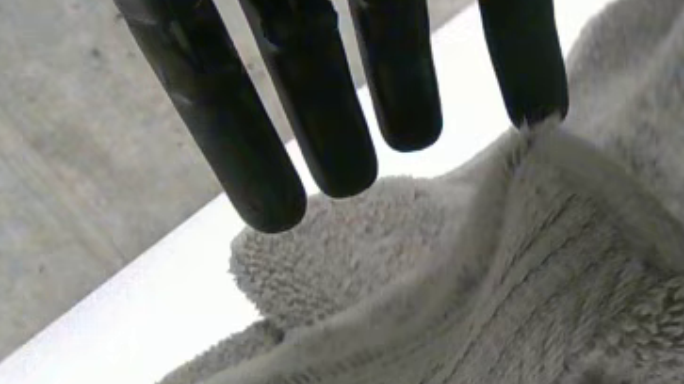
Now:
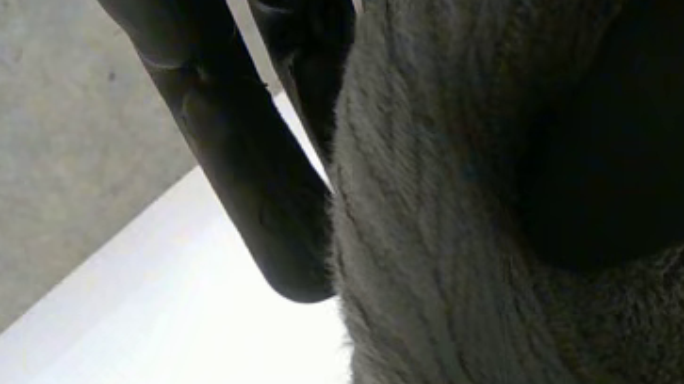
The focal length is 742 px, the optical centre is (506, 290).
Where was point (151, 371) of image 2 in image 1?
out of view
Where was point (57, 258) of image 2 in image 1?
out of view
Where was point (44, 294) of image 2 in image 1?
out of view
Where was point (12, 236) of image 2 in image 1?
out of view
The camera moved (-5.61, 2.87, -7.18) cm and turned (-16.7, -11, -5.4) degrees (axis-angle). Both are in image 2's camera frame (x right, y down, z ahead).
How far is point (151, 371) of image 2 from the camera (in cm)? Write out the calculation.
Match in image 1: out of view, so can't triangulate
Depth by eye ≈ 47.1 cm
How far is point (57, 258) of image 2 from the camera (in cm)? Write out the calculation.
Match in image 1: out of view, so can't triangulate
Depth by eye ≈ 64.3 cm
